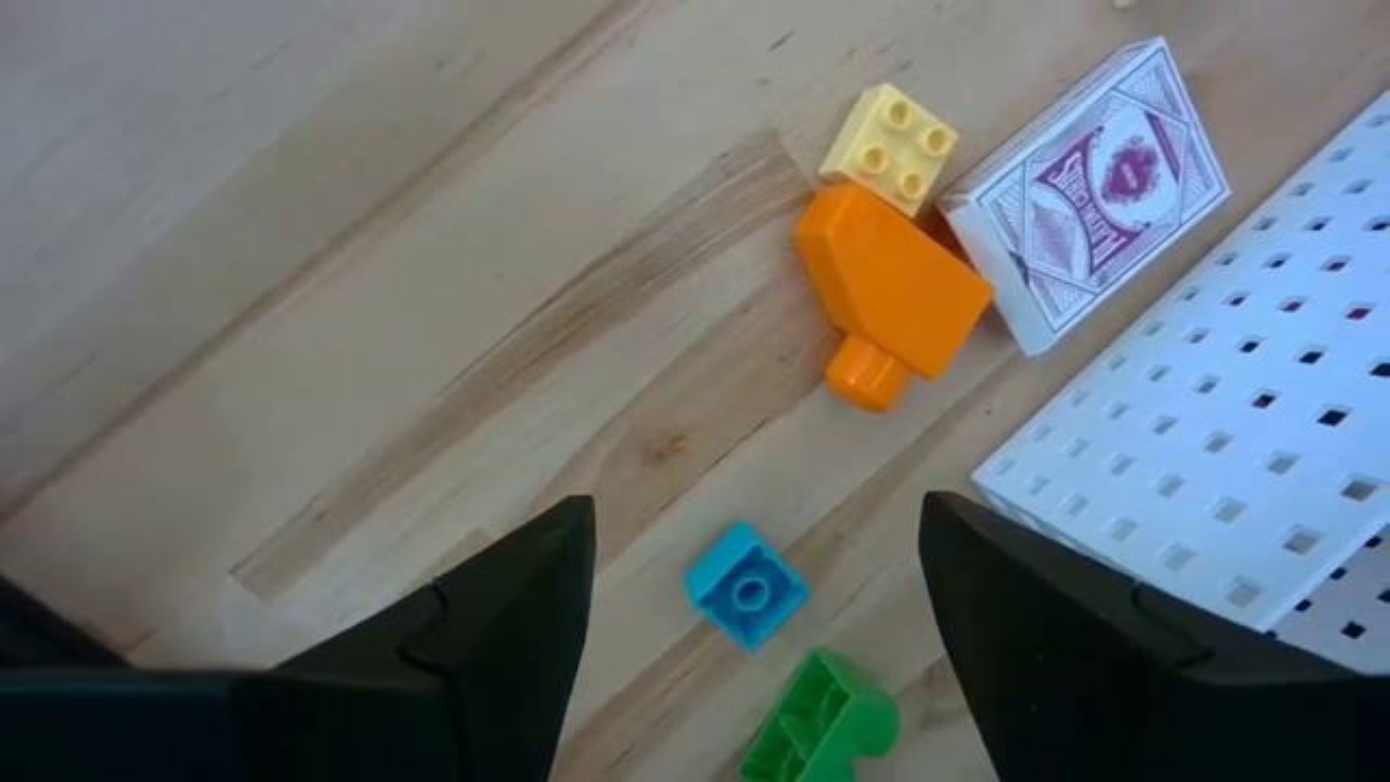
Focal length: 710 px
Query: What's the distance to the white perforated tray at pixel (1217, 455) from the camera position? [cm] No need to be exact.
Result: 21 centimetres
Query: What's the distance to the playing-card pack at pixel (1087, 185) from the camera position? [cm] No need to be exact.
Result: 25 centimetres
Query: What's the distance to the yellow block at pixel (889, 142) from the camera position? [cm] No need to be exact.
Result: 23 centimetres
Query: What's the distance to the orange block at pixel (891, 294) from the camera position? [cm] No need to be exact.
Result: 23 centimetres
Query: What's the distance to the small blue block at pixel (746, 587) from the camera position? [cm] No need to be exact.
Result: 25 centimetres
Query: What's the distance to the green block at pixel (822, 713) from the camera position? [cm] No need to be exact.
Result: 27 centimetres
